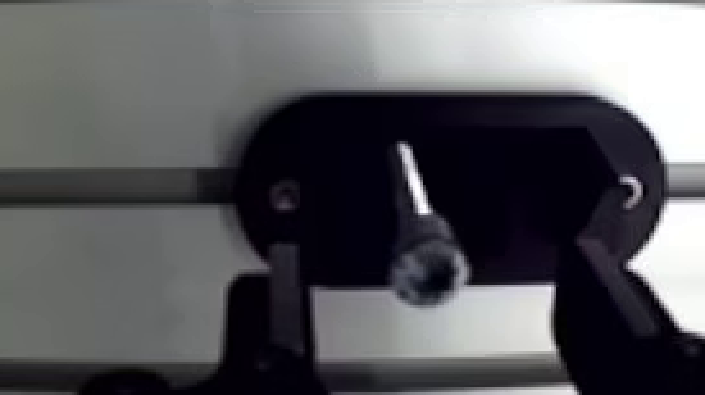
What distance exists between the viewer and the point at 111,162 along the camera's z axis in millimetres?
230

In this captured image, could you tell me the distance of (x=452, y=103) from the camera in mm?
228

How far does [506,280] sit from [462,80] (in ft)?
0.16

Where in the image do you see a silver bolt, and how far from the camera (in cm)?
[419, 226], 19.1 cm

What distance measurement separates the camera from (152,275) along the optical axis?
23.7cm

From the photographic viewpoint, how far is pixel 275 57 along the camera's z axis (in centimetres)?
22.8

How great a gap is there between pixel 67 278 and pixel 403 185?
88mm

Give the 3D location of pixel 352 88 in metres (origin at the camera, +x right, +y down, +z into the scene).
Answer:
(0.000, -0.026, 0.231)

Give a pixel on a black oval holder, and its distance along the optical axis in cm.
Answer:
[324,155], 22.3 cm

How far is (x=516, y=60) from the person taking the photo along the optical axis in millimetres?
233

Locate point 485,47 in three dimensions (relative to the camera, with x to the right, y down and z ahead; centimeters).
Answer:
(3.2, -3.6, 23.2)

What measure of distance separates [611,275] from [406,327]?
0.09 m

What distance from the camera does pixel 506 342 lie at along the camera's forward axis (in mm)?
250

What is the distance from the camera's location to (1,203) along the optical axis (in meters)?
0.23

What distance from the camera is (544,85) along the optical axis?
23.5 cm

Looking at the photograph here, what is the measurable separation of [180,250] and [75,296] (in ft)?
0.10
